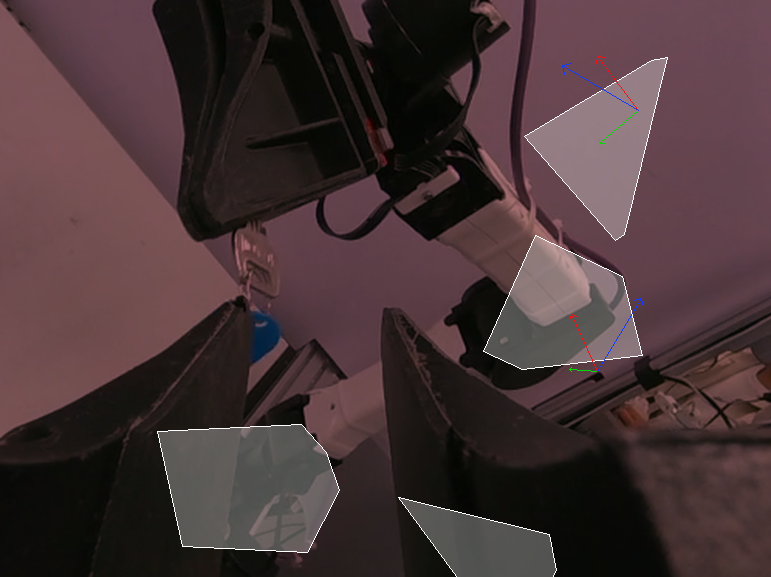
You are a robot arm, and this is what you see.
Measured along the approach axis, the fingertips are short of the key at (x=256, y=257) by 3.9 centimetres.
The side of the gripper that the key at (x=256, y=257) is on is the left.
